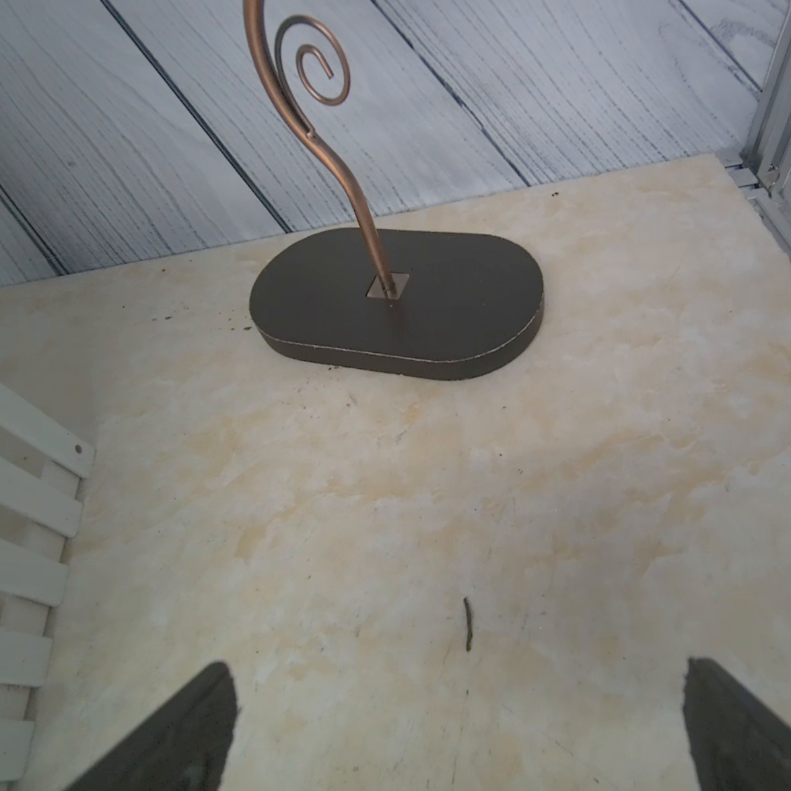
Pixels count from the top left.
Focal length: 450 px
For a straight-on approach to the dark scrolled metal stand seen at <396, 304>, what lateral and vertical repositioning does the gripper need first? Answer in millimeters. Count right and up as positive.
Answer: [-47, 12]
